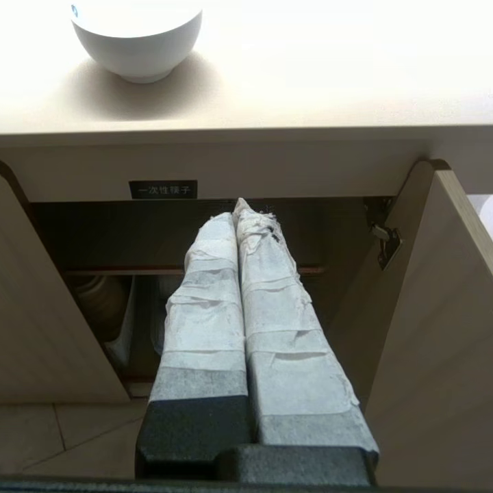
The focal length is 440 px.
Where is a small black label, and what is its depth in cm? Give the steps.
Location: (163, 189)
Edges: (130, 190), (197, 190)
Size in pixels = 197 − 130 = 67 px
Actual size ≈ 6.3 cm
Distance = focal length × actual size / size in pixels = 440 × 6.3 / 67 = 41.4 cm
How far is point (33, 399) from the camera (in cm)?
106.4
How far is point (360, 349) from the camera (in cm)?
57.5
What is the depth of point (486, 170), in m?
0.396
